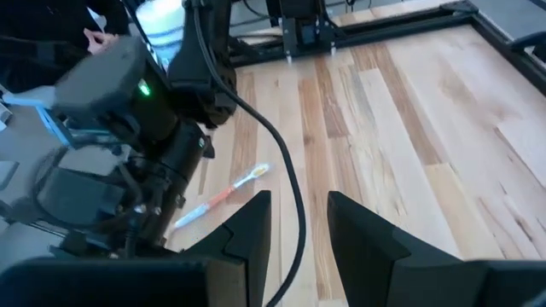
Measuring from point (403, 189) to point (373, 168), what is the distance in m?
0.055

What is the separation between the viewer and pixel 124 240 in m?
0.198

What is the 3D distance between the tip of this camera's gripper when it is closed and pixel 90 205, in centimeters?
14.8

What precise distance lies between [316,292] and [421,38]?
1.977 ft

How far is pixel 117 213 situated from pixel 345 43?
639mm

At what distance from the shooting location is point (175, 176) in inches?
9.69

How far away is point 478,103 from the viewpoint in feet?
1.564

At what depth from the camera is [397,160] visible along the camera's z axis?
434mm

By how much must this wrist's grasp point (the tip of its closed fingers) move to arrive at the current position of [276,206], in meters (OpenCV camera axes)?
(-0.005, 0.062, 0.316)

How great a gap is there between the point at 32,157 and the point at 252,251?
8.744 ft

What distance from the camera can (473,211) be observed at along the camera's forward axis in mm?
359

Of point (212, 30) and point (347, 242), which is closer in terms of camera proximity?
point (347, 242)

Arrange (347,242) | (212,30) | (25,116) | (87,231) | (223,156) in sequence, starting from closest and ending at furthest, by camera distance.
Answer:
(347,242)
(87,231)
(212,30)
(223,156)
(25,116)

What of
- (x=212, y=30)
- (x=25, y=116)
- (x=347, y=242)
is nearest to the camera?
(x=347, y=242)

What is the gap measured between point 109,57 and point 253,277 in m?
0.217

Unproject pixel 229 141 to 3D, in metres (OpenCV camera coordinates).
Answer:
(-0.085, -0.026, 0.541)

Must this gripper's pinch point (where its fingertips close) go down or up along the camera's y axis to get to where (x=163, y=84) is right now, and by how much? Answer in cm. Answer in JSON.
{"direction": "up", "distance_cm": 7.8}

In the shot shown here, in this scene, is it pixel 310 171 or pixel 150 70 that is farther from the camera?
pixel 310 171

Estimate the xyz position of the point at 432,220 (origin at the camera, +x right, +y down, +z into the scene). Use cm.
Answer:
(21.1, 8.7, 36.3)

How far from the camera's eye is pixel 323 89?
0.587 meters

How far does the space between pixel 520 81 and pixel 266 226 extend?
617 mm

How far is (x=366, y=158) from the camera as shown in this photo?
0.450m

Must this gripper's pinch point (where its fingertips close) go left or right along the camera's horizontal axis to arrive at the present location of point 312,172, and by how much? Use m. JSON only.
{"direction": "right", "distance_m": 0.054}

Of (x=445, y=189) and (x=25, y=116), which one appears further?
(x=25, y=116)

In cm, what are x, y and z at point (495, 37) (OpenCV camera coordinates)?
(45.1, -23.7, 55.7)

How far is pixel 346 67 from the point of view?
0.620 metres

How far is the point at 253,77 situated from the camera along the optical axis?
0.669 metres
